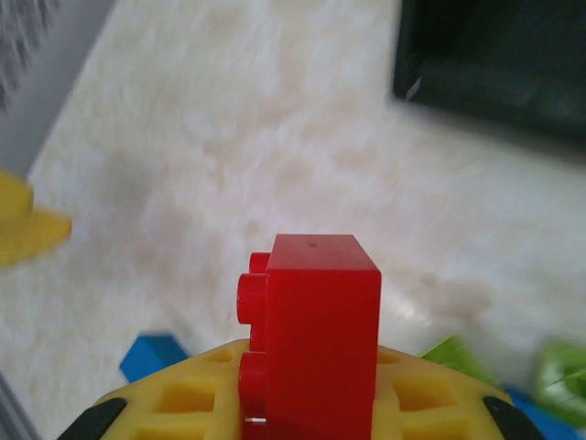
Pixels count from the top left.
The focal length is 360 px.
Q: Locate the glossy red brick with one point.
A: (311, 330)
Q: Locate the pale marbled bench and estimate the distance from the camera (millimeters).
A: (229, 137), 314mm
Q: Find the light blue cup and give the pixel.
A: No light blue cup in this image.
